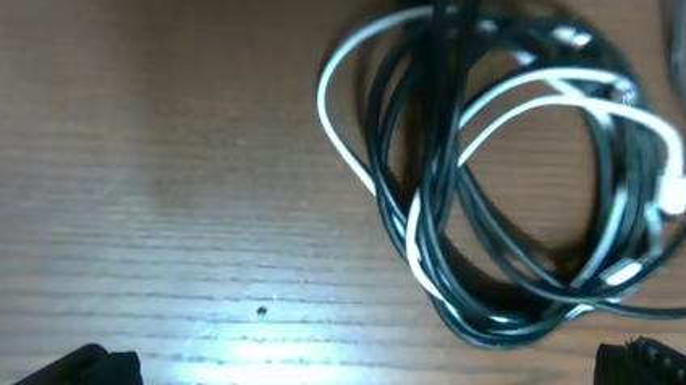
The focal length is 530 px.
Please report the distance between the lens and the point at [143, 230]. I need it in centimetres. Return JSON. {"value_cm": 18.9}
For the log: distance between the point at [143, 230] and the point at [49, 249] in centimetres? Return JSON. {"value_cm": 3.1}
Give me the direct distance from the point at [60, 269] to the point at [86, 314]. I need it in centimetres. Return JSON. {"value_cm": 1.8}
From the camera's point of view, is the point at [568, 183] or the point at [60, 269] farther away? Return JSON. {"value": "point at [568, 183]"}
